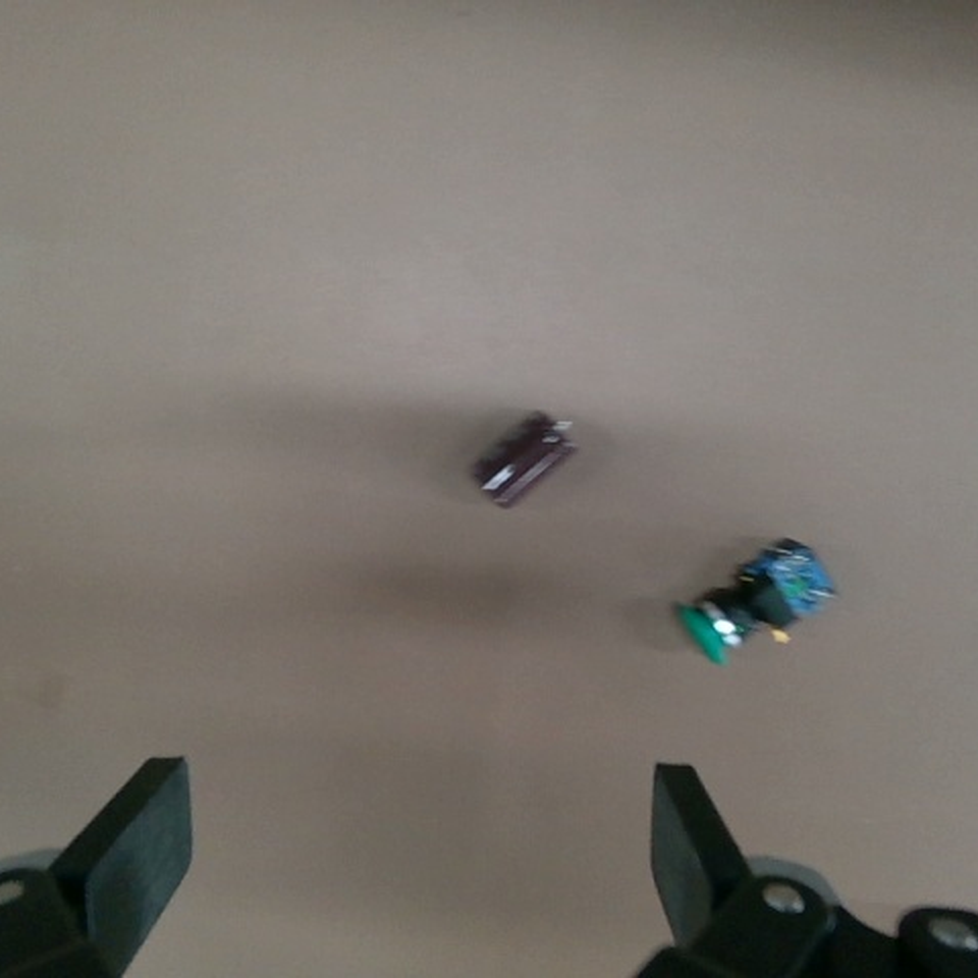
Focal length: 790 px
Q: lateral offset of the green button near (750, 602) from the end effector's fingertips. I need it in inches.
6.4 in to the right, roughly.
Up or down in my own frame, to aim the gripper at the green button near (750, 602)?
In the end effector's frame, pointing straight at the green button near (750, 602) requires the gripper to move down.
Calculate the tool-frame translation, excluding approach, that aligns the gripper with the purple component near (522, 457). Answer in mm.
It's 36 mm to the right and 48 mm up.
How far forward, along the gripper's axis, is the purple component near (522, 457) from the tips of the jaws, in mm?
Roughly 264 mm ahead of the tips.
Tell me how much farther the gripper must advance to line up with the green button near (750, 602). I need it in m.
0.268 m forward.
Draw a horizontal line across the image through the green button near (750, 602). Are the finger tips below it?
Yes.
